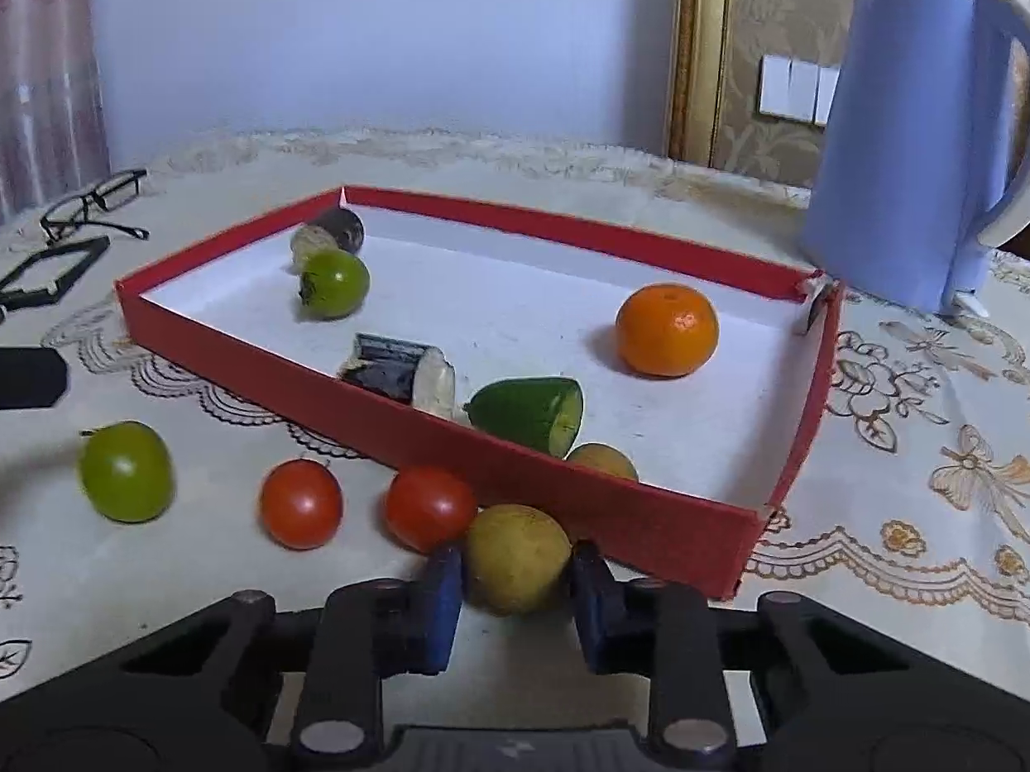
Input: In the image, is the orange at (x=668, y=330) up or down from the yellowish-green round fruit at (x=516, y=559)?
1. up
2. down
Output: 1. up
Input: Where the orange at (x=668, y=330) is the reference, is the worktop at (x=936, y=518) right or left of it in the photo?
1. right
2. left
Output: 1. right
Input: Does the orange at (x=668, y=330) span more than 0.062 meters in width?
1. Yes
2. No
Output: 2. No
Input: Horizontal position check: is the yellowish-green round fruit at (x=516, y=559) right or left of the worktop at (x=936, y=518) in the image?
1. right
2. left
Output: 2. left
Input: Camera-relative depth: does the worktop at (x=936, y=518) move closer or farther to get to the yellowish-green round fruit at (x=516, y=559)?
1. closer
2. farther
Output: 1. closer
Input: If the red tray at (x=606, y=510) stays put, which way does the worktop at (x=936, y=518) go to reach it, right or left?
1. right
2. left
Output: 2. left
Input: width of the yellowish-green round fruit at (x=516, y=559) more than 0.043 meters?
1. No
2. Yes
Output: 1. No
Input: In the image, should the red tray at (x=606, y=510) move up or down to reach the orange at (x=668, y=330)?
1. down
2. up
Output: 2. up
